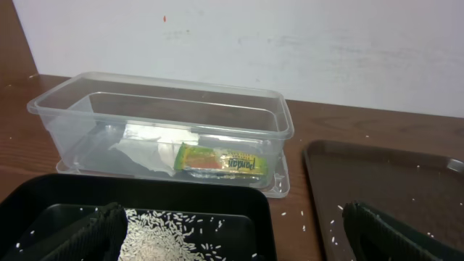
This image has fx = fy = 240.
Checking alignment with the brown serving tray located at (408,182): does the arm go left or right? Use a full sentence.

The brown serving tray lies to the gripper's right.

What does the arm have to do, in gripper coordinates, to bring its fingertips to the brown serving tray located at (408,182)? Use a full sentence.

Shift 27.8 centimeters to the right, 16.5 centimeters down and 22.8 centimeters forward.

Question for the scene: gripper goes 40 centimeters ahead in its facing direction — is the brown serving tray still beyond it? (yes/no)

No.

